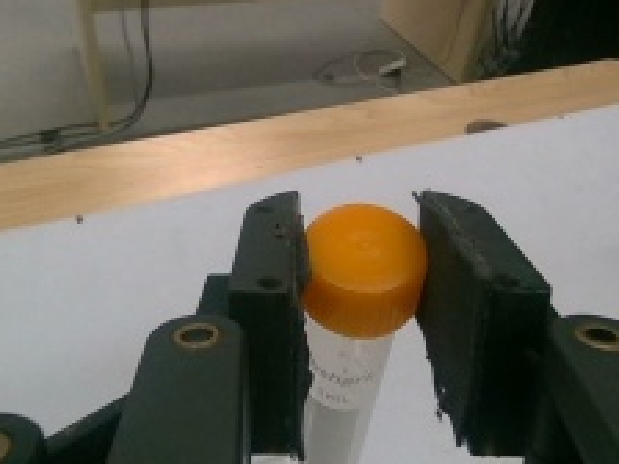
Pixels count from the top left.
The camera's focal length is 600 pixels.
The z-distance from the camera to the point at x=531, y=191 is 42.9 cm.
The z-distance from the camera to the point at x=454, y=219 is 9.5 cm.
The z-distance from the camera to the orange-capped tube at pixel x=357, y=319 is 9.3 cm.
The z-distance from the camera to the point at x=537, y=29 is 143.0 cm.
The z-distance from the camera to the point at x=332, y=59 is 204.5 cm.
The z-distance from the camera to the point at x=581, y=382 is 6.4 cm.
